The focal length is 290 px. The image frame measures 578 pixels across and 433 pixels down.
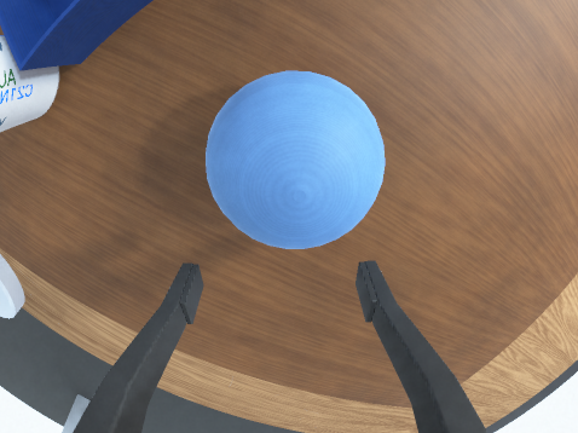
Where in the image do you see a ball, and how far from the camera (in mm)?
[295,160], 81 mm

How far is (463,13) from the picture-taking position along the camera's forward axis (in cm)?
11.1

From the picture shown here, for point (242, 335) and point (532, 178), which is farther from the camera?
point (242, 335)

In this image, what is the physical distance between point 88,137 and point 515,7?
26.3cm

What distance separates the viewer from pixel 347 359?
23.6 centimetres

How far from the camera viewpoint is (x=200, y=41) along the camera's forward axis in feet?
0.40

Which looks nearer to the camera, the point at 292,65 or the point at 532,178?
the point at 292,65

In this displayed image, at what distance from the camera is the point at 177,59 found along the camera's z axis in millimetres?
124

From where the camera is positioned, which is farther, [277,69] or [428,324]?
[428,324]

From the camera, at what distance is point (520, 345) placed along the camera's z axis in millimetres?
262

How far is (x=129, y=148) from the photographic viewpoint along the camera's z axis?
14.5 centimetres

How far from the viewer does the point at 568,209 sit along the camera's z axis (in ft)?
0.56

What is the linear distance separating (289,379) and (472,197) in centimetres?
22.0

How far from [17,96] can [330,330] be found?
25.2 cm

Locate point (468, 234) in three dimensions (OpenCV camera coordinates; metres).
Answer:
(0.123, 0.012, 0.176)

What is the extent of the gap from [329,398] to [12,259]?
0.35 m

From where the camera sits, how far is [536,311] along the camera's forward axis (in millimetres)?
229

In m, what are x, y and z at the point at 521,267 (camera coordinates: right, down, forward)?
(0.200, 0.045, 0.195)
